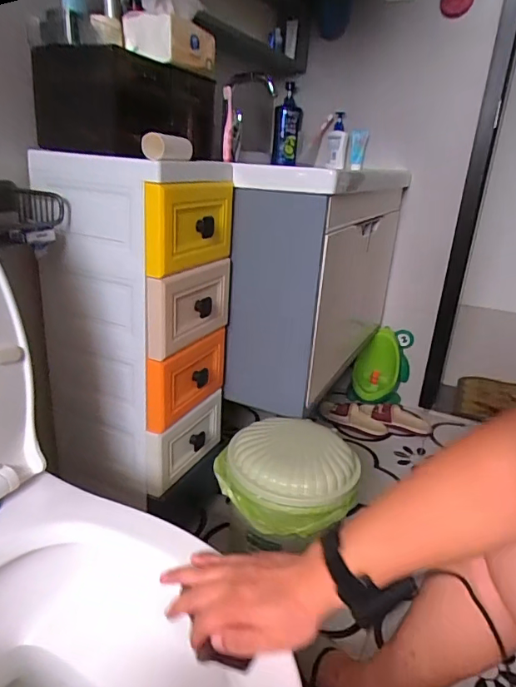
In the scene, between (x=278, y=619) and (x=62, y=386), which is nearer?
(x=278, y=619)

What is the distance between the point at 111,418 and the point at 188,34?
696mm

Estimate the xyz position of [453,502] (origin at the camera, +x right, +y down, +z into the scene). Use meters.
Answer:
(0.154, 0.126, 0.374)

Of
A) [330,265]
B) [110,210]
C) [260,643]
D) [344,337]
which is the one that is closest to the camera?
[260,643]

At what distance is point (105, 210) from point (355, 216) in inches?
25.66

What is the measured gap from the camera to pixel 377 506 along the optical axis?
0.422 metres

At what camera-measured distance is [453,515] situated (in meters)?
0.377

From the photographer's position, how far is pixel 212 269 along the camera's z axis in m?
0.902

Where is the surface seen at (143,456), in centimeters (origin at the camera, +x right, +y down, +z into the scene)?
(-22.3, 22.0, 90.4)

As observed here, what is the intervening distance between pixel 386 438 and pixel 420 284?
0.598m

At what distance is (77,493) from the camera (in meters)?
0.614

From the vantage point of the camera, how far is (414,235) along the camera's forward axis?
1.603 meters

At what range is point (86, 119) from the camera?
75.0 centimetres

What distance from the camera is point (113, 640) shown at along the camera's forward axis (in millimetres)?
552

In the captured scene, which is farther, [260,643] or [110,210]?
[110,210]

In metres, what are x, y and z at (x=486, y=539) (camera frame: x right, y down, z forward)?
(0.182, 0.156, 0.378)

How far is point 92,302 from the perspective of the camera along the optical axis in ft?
2.736

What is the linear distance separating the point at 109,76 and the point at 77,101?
0.273ft

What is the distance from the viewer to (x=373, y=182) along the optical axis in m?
1.080

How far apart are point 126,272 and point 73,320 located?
0.162 meters

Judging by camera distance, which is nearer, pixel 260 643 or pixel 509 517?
pixel 509 517

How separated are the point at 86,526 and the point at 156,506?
1.790 feet

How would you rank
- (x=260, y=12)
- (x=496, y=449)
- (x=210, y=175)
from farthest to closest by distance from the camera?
(x=260, y=12), (x=210, y=175), (x=496, y=449)
